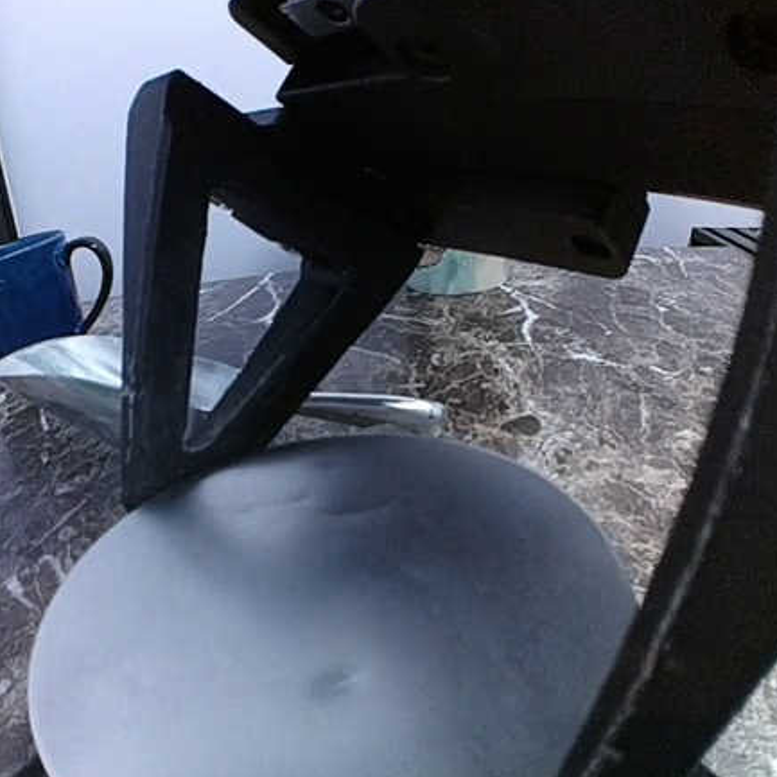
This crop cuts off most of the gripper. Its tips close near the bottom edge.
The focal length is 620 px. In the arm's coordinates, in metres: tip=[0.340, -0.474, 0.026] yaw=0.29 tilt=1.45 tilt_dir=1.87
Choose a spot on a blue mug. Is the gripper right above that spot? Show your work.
Blue mug: at (11, 289)
Where the gripper would land: (358, 752)
Offset right in the image: about -0.216 m
Offset up in the image: about 0.293 m
Image right, in the arm's axes = (cos(yaw), sin(yaw)) = (cos(0.29), sin(0.29)) = (0.958, 0.286)
Image up, in the arm's axes = (-sin(yaw), cos(yaw)) = (-0.286, 0.958)
Move = offset right * image right + offset up * image up = -0.216 * (0.958, 0.286) + 0.293 * (-0.286, 0.958) = (-0.291, 0.219) m
Goal = tip + move = (0.340, -0.474) + (-0.291, 0.219) = (0.049, -0.255) m
Distance to move = sqrt((-0.291)^2 + 0.219^2) = 0.364 m
Lined up (within 0.02 m)? 0.364 >= 0.02, so no
